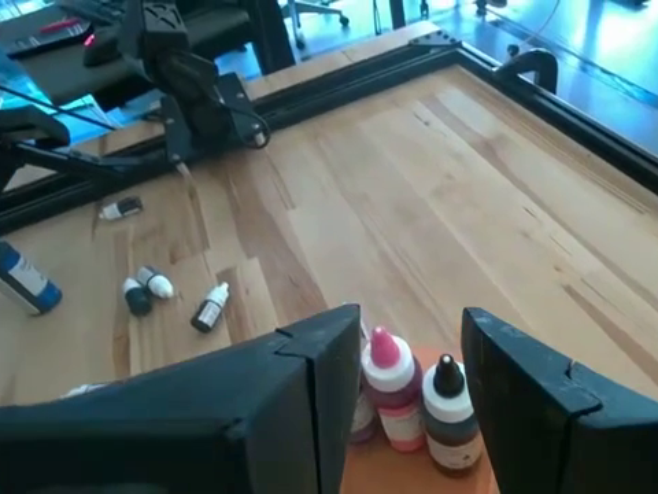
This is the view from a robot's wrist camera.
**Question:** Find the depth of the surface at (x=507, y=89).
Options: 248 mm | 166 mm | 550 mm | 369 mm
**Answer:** 550 mm

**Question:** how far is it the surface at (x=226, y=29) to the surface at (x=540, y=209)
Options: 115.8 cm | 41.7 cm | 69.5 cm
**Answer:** 69.5 cm

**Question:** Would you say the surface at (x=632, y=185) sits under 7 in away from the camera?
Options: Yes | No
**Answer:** No

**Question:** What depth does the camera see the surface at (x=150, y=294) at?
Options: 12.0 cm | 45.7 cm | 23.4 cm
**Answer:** 45.7 cm

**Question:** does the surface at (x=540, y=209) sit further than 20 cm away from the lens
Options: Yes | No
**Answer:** Yes

